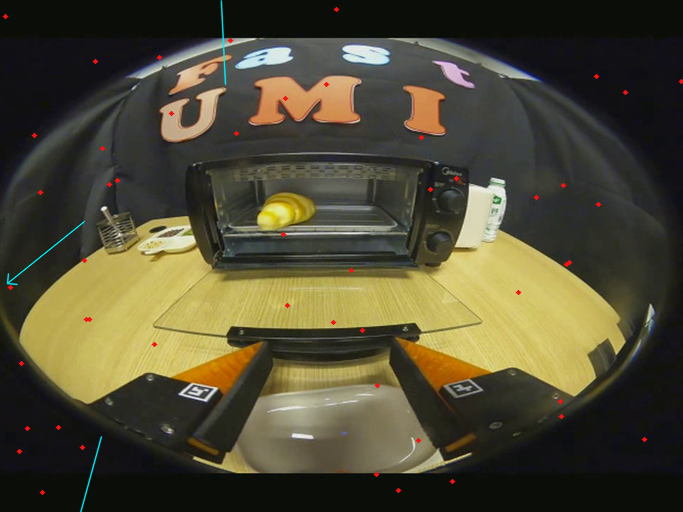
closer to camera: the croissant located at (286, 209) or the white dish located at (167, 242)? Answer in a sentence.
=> Of the croissant located at (286, 209) and the white dish located at (167, 242), the camera is closer to the croissant.
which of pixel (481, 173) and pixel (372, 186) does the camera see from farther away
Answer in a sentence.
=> As for pixel (481, 173) and pixel (372, 186), the farther away is pixel (481, 173).
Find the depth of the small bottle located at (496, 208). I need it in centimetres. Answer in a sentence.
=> The camera sees the small bottle located at (496, 208) at a depth of 46.8 centimeters.
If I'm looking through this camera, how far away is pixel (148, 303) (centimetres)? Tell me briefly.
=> Measured from the camera, pixel (148, 303) is 23.9 centimeters away.
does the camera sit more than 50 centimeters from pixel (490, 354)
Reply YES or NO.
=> NO
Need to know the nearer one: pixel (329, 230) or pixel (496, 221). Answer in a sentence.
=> Of pixel (329, 230) and pixel (496, 221), the one in front from the camera's view is pixel (329, 230).
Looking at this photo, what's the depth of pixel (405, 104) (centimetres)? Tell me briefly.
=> From the lens, pixel (405, 104) is about 63.1 centimeters away.
